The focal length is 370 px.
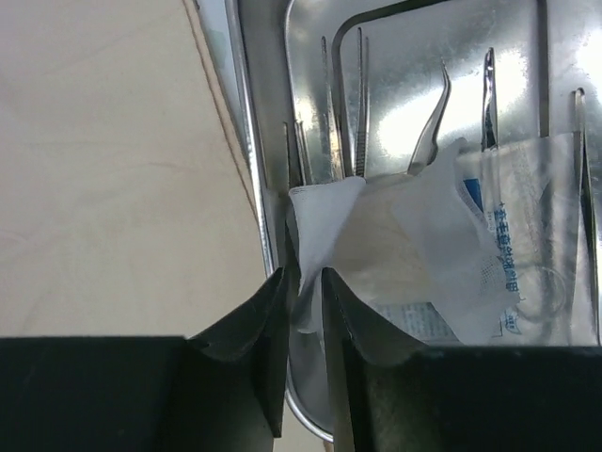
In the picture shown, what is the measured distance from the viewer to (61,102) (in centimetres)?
25.3

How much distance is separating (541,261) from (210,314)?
19.5cm

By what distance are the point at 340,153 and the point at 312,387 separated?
126 millimetres

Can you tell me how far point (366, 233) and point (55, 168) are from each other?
0.780 feet

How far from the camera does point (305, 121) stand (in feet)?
0.65

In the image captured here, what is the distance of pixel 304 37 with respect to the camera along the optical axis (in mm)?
190

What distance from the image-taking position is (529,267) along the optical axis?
17.3 centimetres

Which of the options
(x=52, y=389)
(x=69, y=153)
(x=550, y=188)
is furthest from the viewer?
(x=69, y=153)

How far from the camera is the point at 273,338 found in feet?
0.26

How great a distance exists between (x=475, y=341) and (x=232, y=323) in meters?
0.13

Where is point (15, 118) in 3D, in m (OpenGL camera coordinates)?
(-0.218, 0.085, -0.272)

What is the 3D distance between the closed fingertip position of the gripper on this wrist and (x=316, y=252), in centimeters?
2.0

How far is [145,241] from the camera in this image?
9.96 inches

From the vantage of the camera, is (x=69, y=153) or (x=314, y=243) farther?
(x=69, y=153)

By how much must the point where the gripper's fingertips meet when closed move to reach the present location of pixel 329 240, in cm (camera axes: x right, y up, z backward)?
(1.1, 1.4, -1.9)

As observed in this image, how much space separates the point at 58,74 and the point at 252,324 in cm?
25.9

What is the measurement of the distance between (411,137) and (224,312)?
0.514 ft

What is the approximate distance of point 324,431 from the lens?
0.18 metres

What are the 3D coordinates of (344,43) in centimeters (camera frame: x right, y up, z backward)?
(1.8, 9.4, -18.4)

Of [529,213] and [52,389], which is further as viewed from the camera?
[529,213]

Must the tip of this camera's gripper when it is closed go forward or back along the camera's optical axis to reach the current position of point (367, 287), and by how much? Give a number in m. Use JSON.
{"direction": "forward", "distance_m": 0.035}

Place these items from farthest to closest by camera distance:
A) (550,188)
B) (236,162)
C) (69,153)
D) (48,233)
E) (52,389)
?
(48,233), (69,153), (236,162), (550,188), (52,389)

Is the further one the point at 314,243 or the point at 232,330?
the point at 314,243

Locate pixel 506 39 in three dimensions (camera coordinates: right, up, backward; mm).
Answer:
(86, 84, -160)

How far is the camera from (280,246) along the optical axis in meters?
0.18

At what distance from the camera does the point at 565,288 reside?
170 millimetres

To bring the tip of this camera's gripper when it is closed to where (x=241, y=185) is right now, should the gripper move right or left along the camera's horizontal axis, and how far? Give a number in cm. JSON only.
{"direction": "left", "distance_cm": 3.8}
